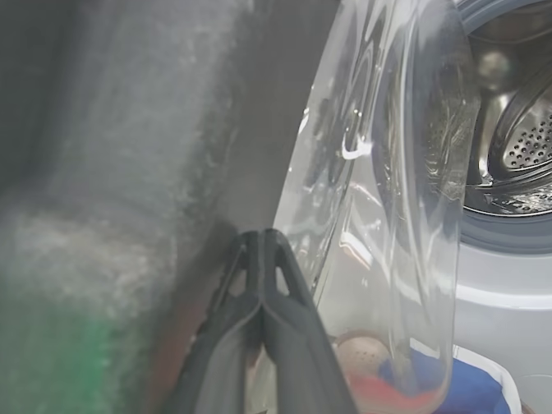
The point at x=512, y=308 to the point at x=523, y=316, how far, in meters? Somewhere around 0.021m.
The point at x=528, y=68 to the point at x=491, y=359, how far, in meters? Somewhere around 0.427m.
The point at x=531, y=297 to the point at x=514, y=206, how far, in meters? Somewhere around 0.134m.
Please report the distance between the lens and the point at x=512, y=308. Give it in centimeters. I'd say 55.8cm.
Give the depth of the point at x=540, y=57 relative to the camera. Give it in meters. The point at x=540, y=57 sits about 0.436m away.
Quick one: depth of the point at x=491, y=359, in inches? Its depth is about 24.1in.
